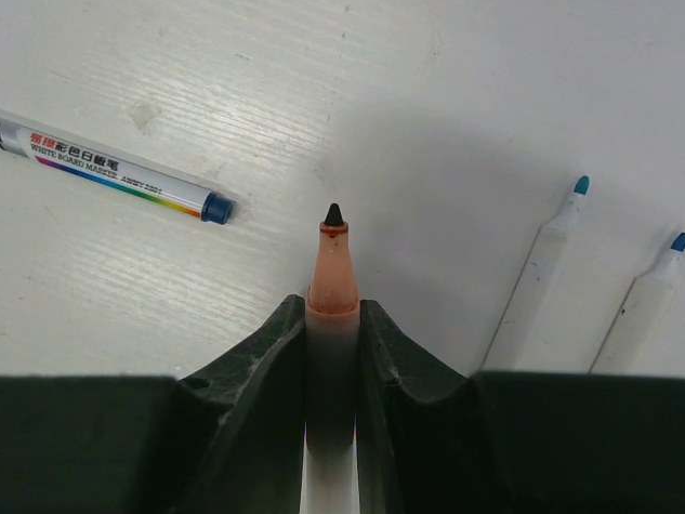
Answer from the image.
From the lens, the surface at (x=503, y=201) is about 6.0 inches away.
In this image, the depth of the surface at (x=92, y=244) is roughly 6.0 inches.
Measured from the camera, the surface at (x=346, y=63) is 5.6 inches away.
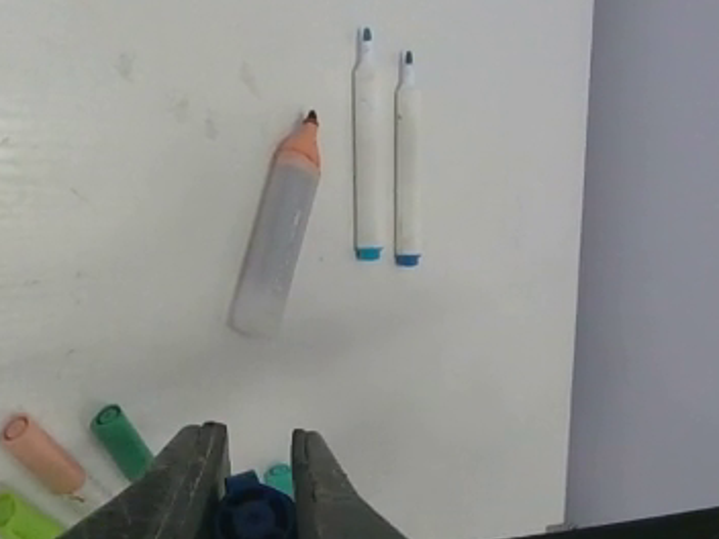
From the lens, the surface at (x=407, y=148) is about 17.2 inches away.
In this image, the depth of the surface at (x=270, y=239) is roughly 13.2 inches.
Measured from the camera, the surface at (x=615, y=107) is 29.5 inches away.
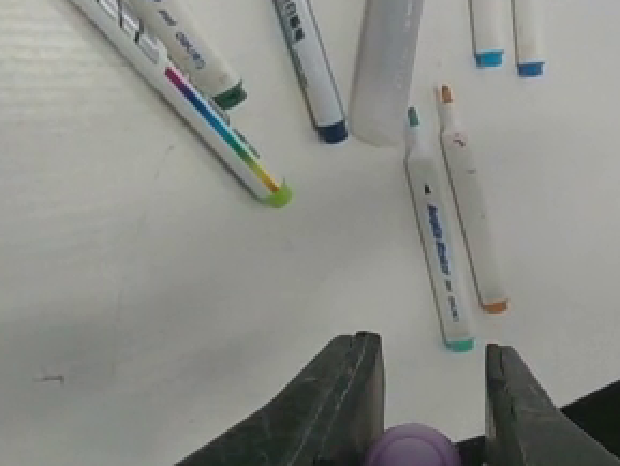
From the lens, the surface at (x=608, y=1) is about 19.6 inches away.
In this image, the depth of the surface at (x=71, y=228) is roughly 9.4 inches.
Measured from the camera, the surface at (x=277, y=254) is 11.6 inches away.
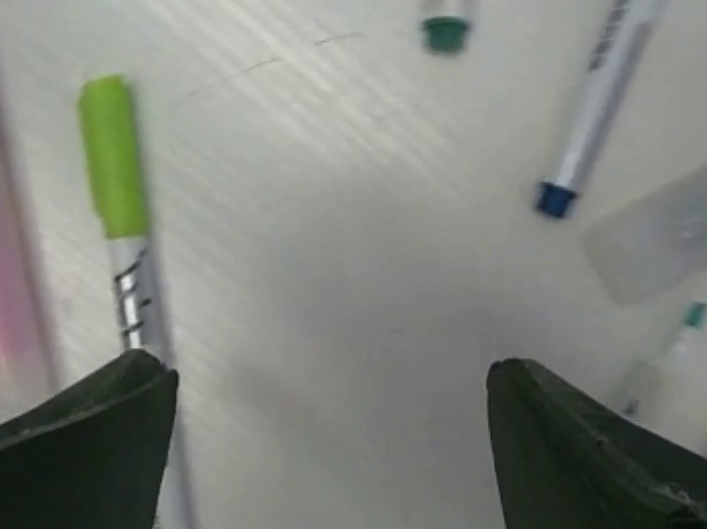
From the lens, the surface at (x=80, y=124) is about 8.4 inches away.
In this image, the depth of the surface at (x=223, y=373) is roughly 8.6 inches.
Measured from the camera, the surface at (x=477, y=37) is 8.3 inches away.
